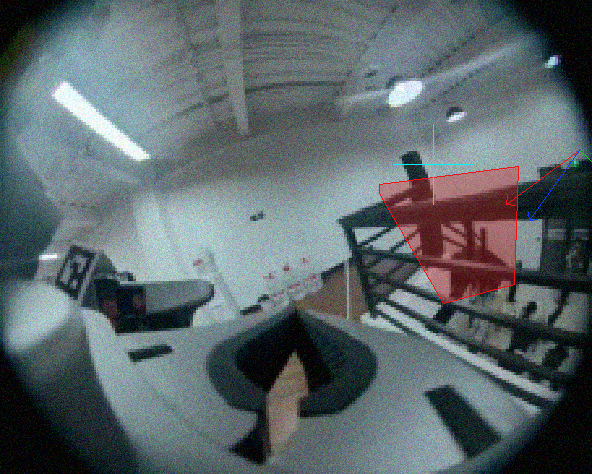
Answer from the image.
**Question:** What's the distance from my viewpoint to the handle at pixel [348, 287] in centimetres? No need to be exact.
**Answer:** 93 cm

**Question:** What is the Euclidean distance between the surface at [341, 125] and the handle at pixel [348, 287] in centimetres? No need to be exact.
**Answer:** 306 cm

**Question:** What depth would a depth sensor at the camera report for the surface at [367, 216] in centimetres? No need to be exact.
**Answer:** 68 cm

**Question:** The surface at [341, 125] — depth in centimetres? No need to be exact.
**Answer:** 235 cm

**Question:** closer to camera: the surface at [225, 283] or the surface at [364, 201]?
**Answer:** the surface at [225, 283]

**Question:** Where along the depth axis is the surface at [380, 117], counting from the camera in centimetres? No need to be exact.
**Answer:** 257 cm

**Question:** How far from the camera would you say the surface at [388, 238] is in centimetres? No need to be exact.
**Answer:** 252 cm

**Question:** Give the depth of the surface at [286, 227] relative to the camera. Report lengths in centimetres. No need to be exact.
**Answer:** 216 cm

